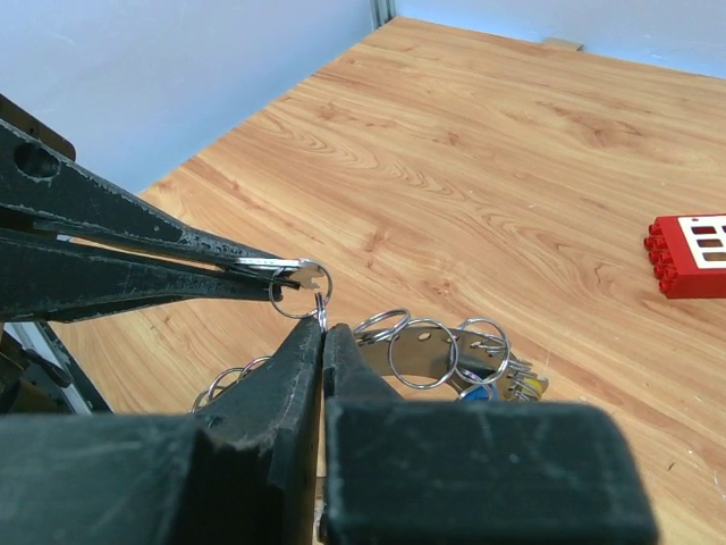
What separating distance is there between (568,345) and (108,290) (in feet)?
1.161

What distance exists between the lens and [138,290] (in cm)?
12.4

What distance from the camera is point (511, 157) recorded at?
21.38 inches

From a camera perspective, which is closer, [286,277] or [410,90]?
[286,277]

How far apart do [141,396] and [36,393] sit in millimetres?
80

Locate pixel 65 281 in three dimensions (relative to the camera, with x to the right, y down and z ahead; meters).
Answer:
(-0.070, 0.002, 0.111)

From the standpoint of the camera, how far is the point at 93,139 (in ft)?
2.003

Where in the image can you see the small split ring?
(301, 290)

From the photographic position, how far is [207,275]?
0.136 meters

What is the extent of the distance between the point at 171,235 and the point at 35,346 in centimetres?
43.2

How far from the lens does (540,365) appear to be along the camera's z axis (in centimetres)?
38.0

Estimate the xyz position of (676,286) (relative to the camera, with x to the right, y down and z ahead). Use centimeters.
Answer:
(24.4, 1.1, 38.6)

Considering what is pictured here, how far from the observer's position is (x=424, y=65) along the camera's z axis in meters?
0.705

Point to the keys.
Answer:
(521, 380)

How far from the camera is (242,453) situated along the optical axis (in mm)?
43

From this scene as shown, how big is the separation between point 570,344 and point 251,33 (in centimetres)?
61.0

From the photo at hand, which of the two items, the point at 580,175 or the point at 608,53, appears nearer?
the point at 580,175

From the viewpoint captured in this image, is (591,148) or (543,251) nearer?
(543,251)

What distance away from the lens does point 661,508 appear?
30.6 cm
